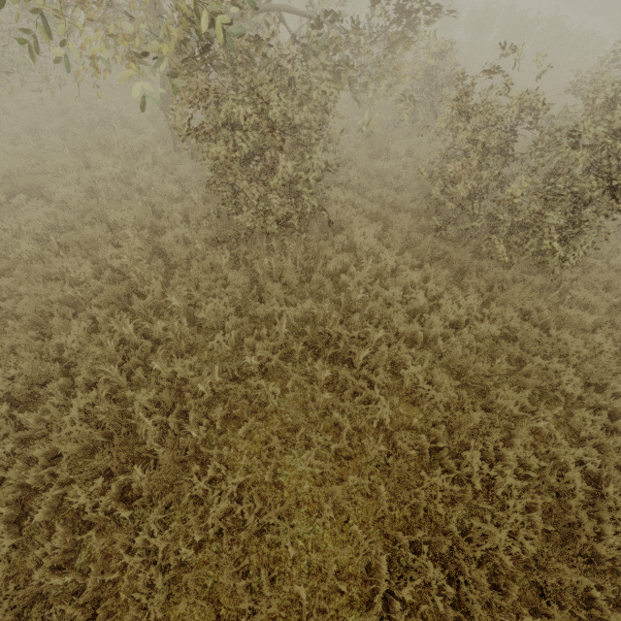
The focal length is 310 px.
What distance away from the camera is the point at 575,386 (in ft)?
17.7

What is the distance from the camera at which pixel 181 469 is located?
4.61 m

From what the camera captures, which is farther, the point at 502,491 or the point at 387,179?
the point at 387,179

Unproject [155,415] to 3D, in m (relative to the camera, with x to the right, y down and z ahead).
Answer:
(-2.39, 1.63, 4.80)

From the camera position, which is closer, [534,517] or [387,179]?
[534,517]

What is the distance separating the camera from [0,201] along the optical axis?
733 cm

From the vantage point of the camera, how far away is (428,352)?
19.3 feet

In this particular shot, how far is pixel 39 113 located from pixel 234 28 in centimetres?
1144

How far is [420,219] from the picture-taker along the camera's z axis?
830 cm

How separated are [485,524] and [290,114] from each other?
6.37 m

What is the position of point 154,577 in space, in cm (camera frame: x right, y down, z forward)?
(-188, 323, 375)

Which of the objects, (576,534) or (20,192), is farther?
(20,192)

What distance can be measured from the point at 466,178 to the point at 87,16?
660cm

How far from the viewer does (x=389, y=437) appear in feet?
16.5

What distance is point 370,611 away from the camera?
3.74 meters

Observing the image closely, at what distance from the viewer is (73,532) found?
13.5ft

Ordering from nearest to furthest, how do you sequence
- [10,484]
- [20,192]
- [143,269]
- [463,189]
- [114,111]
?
[10,484]
[143,269]
[463,189]
[20,192]
[114,111]

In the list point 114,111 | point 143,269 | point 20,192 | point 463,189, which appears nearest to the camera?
point 143,269

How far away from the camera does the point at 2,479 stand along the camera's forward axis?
4414mm

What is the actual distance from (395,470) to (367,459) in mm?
530

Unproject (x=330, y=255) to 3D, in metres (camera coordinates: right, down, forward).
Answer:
(0.45, -1.24, 7.03)

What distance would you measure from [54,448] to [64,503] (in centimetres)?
91

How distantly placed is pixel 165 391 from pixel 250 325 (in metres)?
1.88
